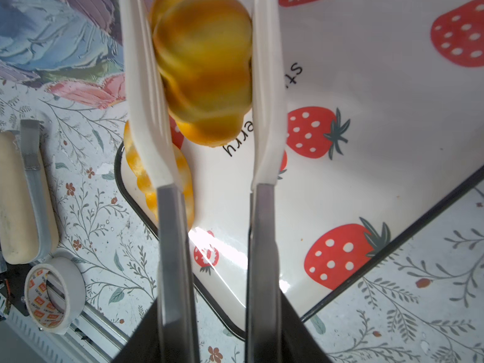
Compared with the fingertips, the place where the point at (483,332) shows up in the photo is lower.
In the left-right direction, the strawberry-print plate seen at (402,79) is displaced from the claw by 15.7 centimeters right.
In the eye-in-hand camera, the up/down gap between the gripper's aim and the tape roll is 23.6 centimeters down.
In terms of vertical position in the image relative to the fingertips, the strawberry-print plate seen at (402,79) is further up.
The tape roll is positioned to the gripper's left.
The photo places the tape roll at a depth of 31.8 centimeters.
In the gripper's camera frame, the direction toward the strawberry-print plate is up.
